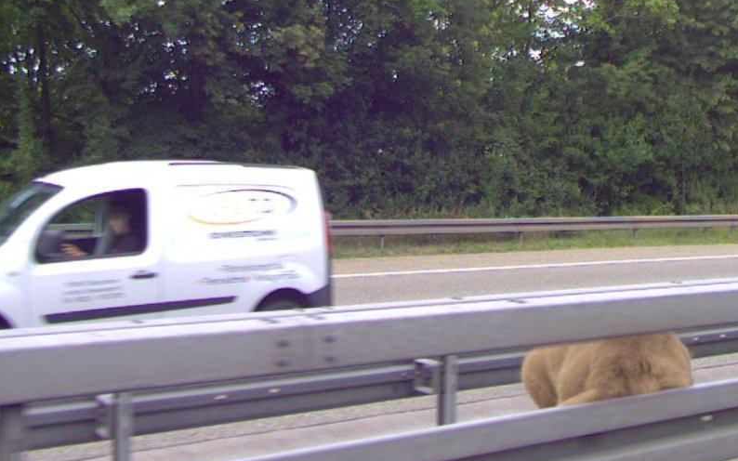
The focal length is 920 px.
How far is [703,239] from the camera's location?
949 inches

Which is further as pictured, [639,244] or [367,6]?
[639,244]

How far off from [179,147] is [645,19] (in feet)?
57.7

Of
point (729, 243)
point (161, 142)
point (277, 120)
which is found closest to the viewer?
point (161, 142)

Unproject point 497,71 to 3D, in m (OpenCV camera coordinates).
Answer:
(3.69, -4.44, 26.45)

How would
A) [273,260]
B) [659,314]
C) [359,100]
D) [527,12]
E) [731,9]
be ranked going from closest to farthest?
[659,314] → [273,260] → [359,100] → [731,9] → [527,12]

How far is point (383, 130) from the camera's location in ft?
75.1

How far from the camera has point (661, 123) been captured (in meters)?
28.2

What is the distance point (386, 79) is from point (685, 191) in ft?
39.1

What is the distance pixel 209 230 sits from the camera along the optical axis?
313 inches

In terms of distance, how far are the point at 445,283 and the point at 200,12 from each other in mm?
9894

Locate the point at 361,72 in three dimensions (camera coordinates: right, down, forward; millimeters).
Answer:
(-214, -3636, 21713)

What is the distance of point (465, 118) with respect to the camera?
83.5 ft

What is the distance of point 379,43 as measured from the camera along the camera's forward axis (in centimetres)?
2143

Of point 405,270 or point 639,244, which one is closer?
point 405,270

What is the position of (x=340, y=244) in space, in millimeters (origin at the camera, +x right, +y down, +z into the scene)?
(-274, 131, 8676)

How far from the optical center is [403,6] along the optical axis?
20.9 meters

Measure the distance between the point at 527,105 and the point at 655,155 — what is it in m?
8.08

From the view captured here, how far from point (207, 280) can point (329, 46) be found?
13.1 metres

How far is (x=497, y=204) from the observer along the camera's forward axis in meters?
24.8

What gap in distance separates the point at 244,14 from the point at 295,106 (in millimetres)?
2432

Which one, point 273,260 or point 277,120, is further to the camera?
point 277,120

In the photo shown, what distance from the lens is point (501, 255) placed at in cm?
1904
